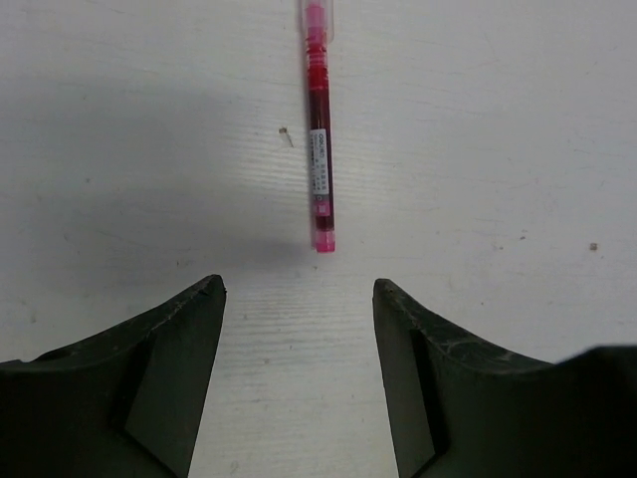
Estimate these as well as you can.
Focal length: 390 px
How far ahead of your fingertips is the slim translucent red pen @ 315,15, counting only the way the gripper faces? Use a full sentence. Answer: The approach depth from the fingertips to the slim translucent red pen @ 315,15 is about 10.5 centimeters.
